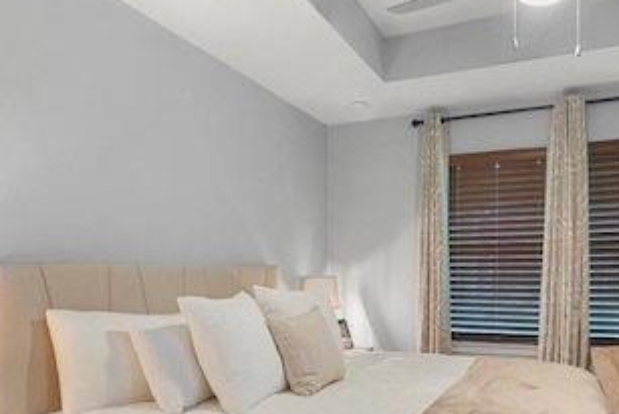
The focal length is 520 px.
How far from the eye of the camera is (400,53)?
380 centimetres

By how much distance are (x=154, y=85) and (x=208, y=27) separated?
45 centimetres

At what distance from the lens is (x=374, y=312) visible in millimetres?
4524

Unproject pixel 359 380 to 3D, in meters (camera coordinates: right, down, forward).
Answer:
(0.25, 0.83, 2.42)

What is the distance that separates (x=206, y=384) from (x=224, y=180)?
63.0 inches

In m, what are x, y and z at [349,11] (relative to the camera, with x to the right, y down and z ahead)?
(0.26, -1.16, 3.21)

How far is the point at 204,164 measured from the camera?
326 cm

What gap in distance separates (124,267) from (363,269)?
2.53 m

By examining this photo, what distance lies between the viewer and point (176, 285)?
107 inches

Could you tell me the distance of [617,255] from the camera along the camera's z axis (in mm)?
3743

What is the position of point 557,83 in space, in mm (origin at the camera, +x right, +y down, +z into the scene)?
(1829, -887, 3800)

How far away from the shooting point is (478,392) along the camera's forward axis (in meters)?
2.04

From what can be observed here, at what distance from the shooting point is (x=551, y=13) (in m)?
3.29

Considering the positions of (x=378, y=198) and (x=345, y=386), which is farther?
(x=378, y=198)

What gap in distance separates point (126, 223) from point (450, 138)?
2.81m

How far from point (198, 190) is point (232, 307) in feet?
3.75

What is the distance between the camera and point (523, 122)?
13.6 ft

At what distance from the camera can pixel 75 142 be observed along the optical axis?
244cm

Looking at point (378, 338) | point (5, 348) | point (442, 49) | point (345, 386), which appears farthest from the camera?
point (378, 338)

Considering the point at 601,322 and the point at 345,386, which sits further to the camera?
the point at 601,322

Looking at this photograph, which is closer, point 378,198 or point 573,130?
point 573,130

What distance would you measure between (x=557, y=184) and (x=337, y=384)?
251 centimetres

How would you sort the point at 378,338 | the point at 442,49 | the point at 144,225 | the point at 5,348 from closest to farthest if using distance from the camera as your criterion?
the point at 5,348
the point at 144,225
the point at 442,49
the point at 378,338
